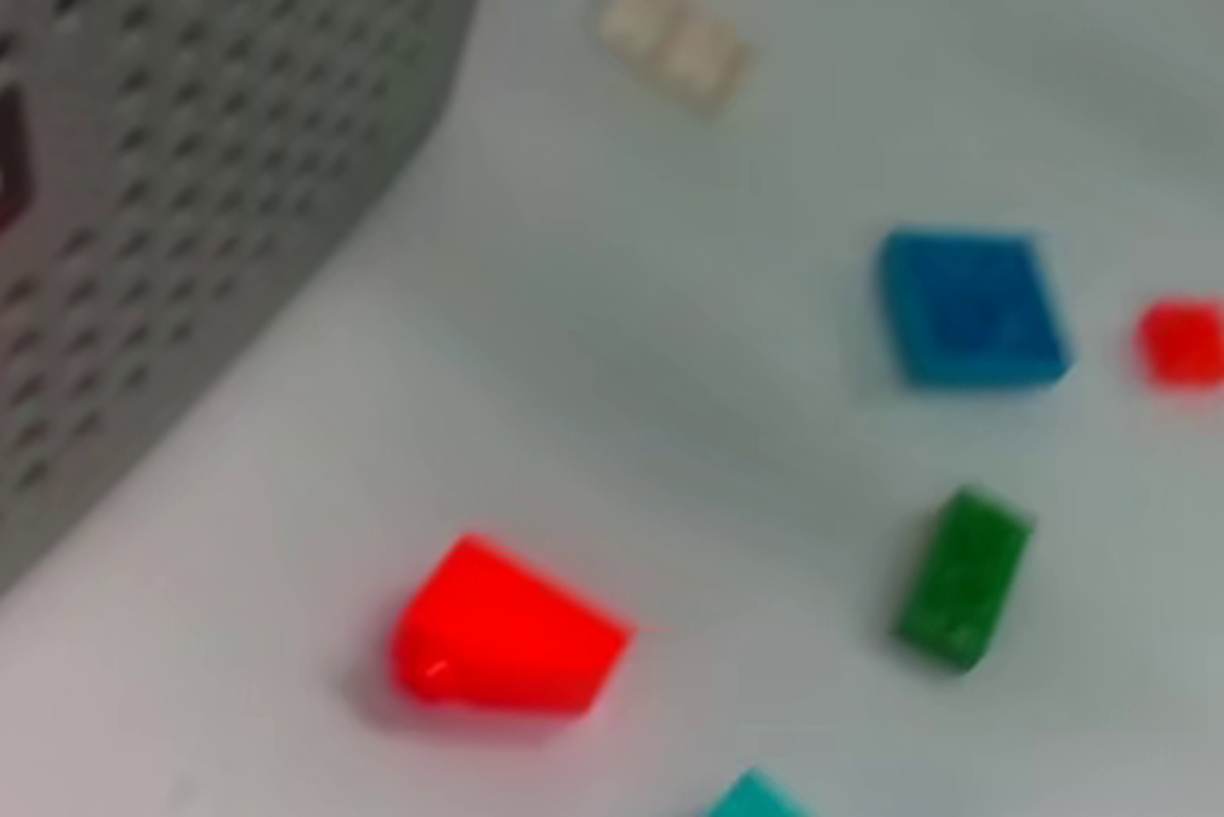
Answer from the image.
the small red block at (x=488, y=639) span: 0.032 m
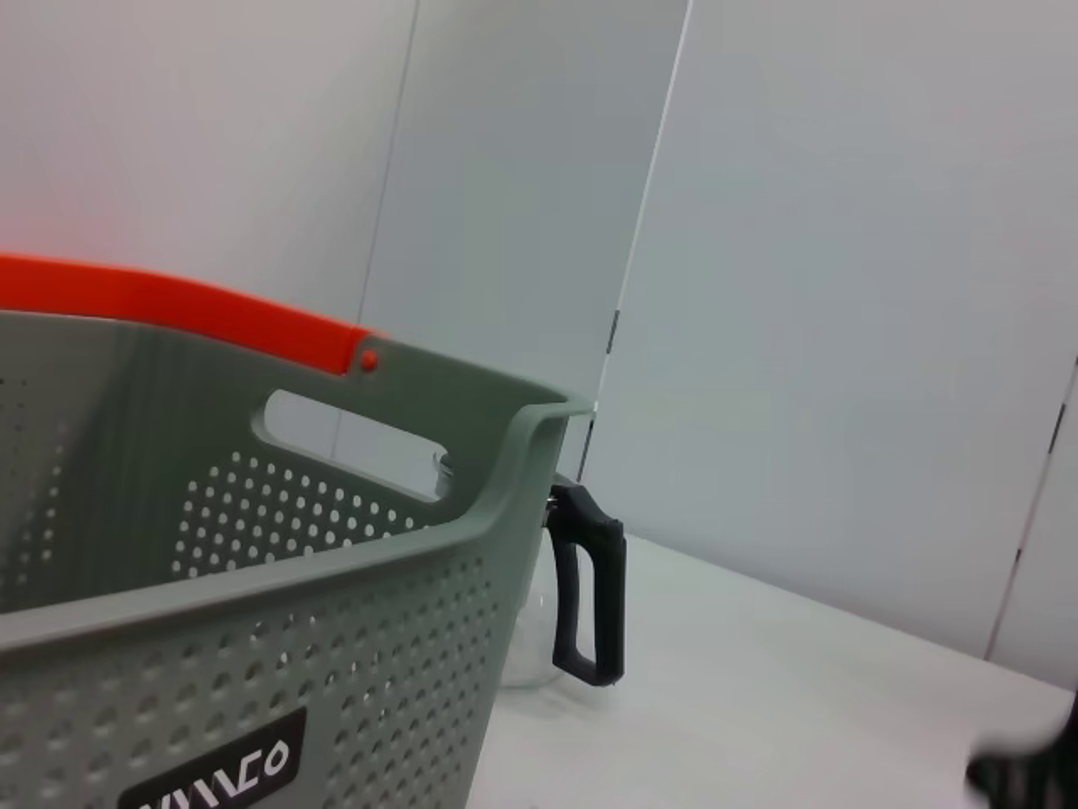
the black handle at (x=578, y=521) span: 0.108 m
